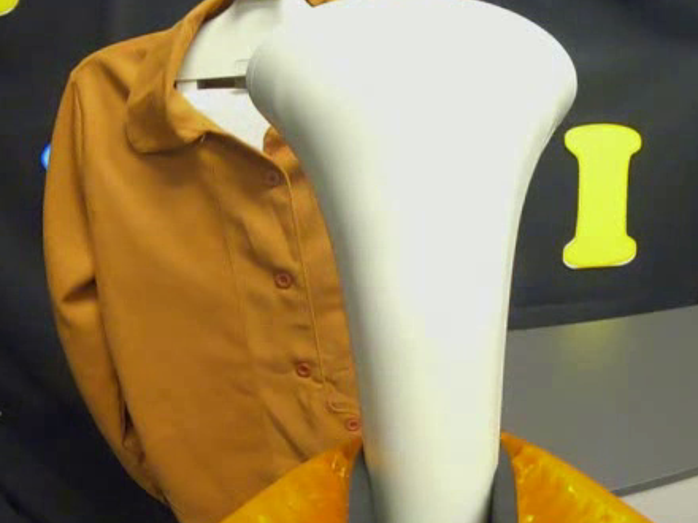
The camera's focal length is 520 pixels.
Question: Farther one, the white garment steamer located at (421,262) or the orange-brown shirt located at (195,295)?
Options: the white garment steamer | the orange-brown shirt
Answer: the orange-brown shirt

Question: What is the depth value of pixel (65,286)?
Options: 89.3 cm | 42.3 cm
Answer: 42.3 cm

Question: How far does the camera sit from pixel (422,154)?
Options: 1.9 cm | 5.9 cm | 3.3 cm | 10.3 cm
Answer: 10.3 cm

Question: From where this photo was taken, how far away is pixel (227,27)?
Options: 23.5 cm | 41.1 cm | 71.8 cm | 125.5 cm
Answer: 41.1 cm

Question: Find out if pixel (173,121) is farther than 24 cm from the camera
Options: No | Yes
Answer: Yes

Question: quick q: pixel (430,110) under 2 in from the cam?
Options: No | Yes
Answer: No

